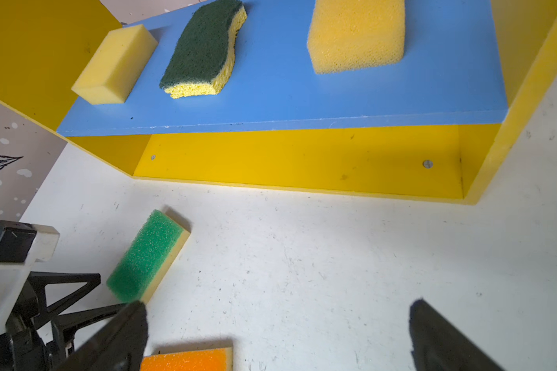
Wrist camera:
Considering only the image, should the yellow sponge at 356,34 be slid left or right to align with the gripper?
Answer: left
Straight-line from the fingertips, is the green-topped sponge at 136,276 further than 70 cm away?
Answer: no
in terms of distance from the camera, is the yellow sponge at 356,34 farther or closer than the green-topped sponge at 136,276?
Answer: closer
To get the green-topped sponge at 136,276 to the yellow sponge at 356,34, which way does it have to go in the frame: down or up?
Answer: up
